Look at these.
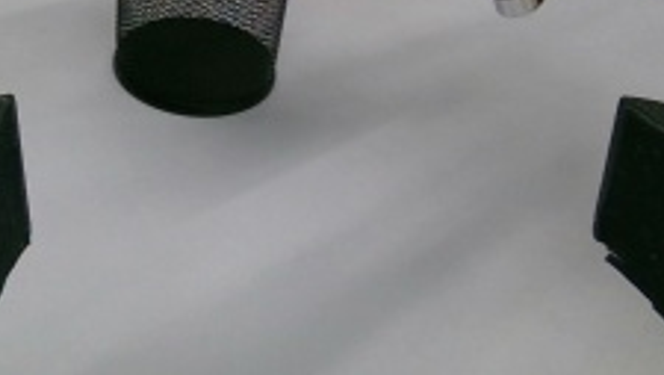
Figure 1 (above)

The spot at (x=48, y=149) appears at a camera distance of 0.259 m.
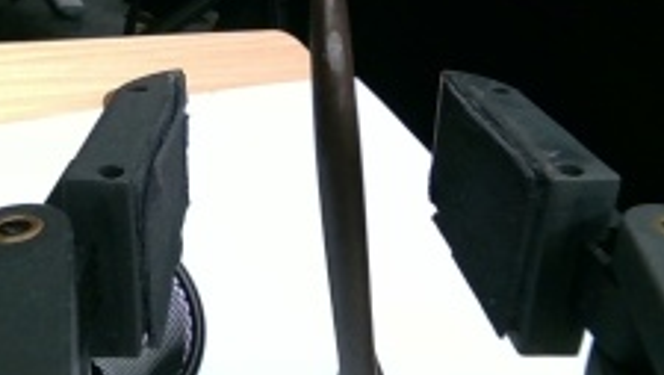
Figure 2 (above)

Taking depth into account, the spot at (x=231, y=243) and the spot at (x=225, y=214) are 0.024 m apart.
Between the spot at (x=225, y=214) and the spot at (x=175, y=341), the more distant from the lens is the spot at (x=225, y=214).
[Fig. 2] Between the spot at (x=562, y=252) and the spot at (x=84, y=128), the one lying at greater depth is the spot at (x=84, y=128).
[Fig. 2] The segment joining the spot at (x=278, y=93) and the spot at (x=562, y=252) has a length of 0.482 m.
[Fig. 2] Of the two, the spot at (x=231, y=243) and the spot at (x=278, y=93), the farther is the spot at (x=278, y=93).
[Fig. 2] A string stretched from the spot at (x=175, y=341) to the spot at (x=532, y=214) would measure 0.188 m.
